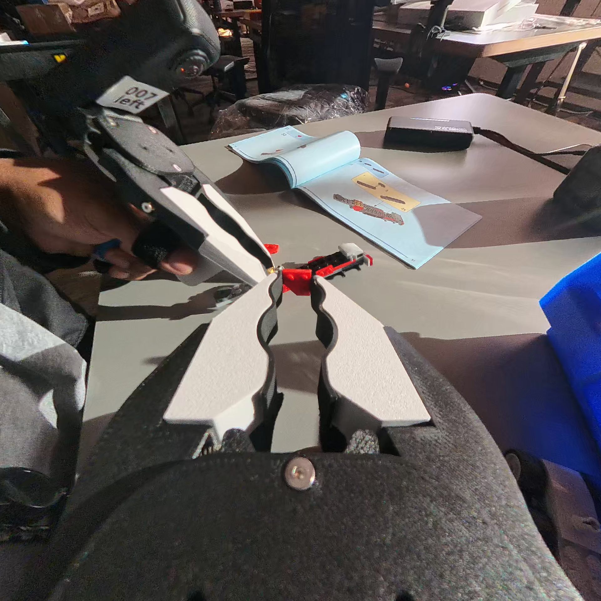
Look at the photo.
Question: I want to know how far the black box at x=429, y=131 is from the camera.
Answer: Close to 390 millimetres.

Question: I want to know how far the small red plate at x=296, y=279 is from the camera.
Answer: Close to 141 millimetres.

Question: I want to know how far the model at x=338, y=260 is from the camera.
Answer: Close to 233 millimetres.

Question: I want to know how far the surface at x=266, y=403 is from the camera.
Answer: Close to 74 millimetres.

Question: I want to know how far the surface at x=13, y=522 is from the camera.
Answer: Close to 125 millimetres.

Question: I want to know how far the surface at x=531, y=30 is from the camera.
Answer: Close to 940 millimetres.

